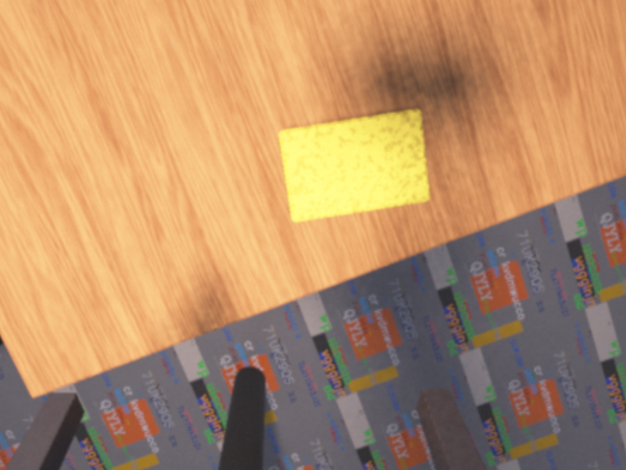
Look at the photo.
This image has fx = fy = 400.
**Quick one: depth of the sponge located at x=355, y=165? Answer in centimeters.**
24.3

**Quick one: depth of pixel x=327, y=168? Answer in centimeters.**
24.1

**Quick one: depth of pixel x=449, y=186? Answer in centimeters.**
27.8

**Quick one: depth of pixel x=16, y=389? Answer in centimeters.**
105.6

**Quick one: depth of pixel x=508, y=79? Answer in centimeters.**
27.1

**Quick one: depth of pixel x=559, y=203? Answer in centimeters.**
113.4

